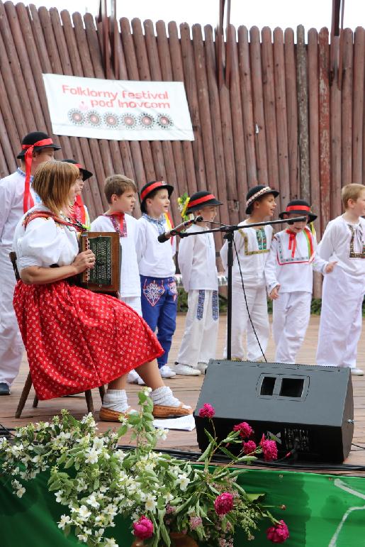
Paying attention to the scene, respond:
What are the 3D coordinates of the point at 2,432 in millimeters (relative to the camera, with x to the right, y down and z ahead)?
(-827, 729, 3523)

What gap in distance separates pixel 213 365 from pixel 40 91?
6.68 m

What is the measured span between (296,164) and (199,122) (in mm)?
1459

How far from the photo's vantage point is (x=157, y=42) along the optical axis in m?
9.80

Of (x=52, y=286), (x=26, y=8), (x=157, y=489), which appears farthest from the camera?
(x=26, y=8)

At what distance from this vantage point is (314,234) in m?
6.50

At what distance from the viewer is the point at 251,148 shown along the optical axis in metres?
10.2

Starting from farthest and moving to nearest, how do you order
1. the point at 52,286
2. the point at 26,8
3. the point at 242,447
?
the point at 26,8
the point at 52,286
the point at 242,447

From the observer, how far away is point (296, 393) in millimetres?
3287

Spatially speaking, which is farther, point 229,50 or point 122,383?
point 229,50

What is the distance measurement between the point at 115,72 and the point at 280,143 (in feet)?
7.89

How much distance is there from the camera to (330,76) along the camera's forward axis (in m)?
10.4

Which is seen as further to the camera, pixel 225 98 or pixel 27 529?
pixel 225 98

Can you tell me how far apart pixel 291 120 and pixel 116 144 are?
2429 millimetres

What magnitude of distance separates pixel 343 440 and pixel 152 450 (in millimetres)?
781

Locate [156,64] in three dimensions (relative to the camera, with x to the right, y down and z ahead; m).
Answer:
(-0.33, -2.66, 9.78)

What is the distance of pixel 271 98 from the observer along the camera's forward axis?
10227 mm

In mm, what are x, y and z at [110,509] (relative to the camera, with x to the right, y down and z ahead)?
(-247, 806, 2625)

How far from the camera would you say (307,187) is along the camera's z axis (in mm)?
10422

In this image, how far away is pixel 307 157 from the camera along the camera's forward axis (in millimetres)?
10406

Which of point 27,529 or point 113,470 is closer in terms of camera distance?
point 113,470

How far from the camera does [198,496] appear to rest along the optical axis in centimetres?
274

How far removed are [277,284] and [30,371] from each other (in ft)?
8.69
